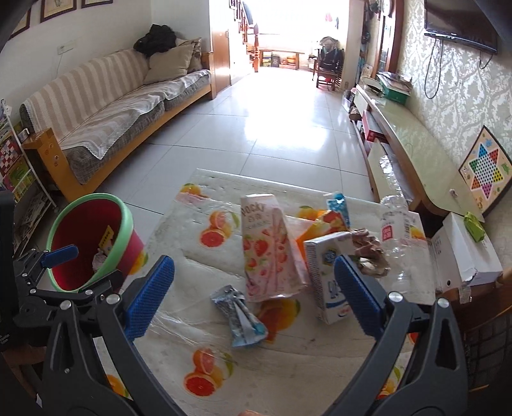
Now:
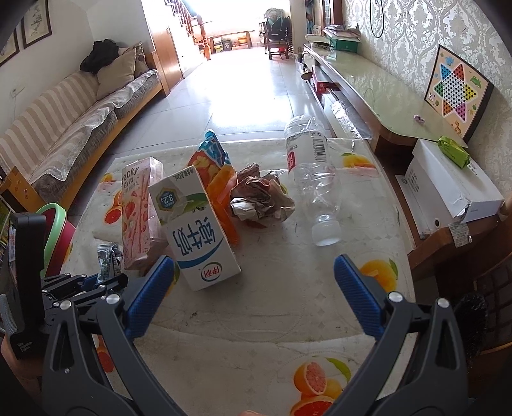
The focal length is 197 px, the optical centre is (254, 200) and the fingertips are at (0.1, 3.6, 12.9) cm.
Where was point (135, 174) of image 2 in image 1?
[263, 211]
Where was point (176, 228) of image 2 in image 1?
[331, 279]
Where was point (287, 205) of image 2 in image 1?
[386, 266]
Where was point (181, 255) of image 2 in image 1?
[330, 299]
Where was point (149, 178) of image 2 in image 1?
[283, 220]
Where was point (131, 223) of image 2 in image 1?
[265, 262]
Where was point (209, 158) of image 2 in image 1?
[342, 220]
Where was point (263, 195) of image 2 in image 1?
[375, 257]
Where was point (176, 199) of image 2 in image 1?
[336, 257]
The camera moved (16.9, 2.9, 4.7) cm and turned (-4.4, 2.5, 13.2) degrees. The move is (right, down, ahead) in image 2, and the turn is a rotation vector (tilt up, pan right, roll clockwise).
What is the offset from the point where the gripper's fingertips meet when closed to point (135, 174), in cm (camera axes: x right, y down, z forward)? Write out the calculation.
In image 1: (263, 211)
Lens distortion: too large to triangulate
Depth by eye ~ 24.1 cm
Right of the camera ~ -16.9 cm
Down from the camera ~ -3.7 cm
Offset = (right, down, depth) - fingertips = (-16.9, -3.7, 24.1) - (0.1, 3.6, 12.9) = (-17.0, -7.3, 11.2) cm
Would closing now pinch that exact spot? no
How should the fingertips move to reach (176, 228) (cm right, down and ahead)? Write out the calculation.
In image 1: (331, 279)
Lens distortion: too large to triangulate
Depth by eye ~ 16.8 cm
Right of the camera ~ -7.1 cm
Down from the camera ~ 2.6 cm
Offset = (right, down, depth) - fingertips = (-7.1, 2.6, 16.8) - (0.1, 3.6, 12.9) = (-7.2, -1.0, 3.9) cm
Would closing now pinch that exact spot? no
